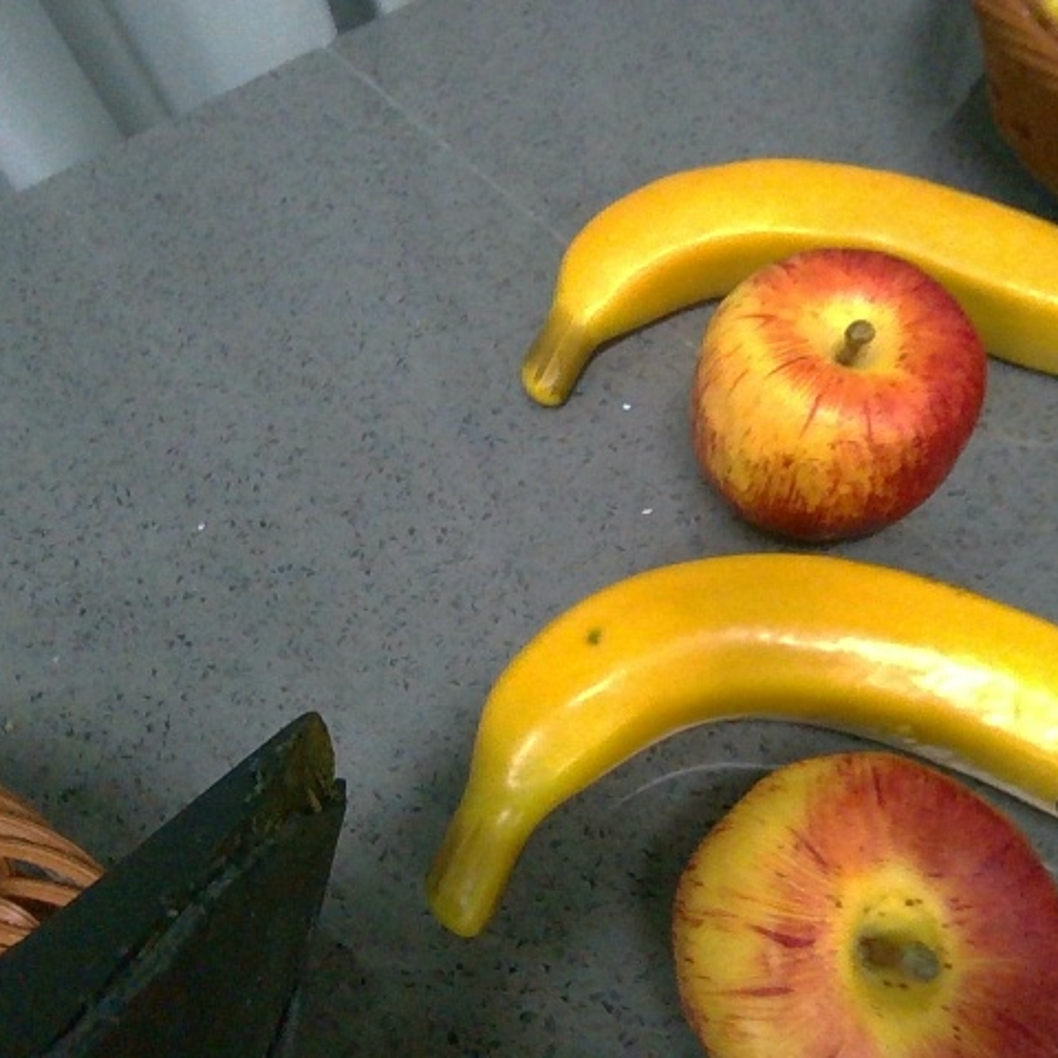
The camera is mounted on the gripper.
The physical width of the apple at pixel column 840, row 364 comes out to 6.8cm.
